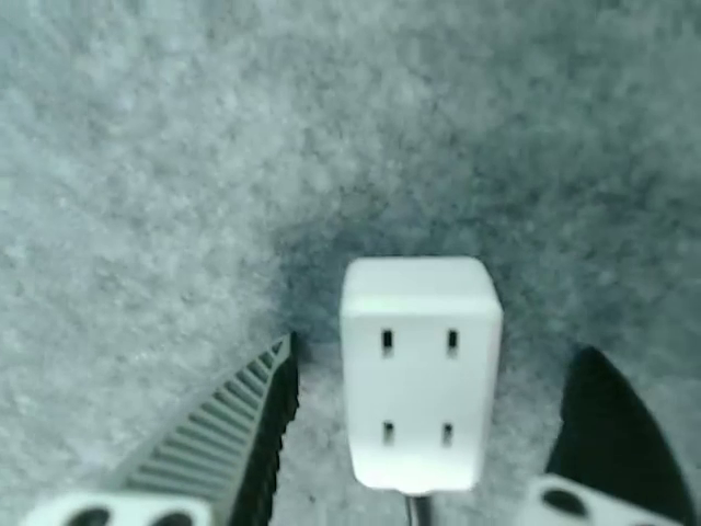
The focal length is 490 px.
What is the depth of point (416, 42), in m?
0.100
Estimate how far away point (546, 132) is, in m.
0.102
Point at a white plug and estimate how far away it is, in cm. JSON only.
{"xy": [420, 317], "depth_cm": 9.2}
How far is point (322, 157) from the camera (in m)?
0.109
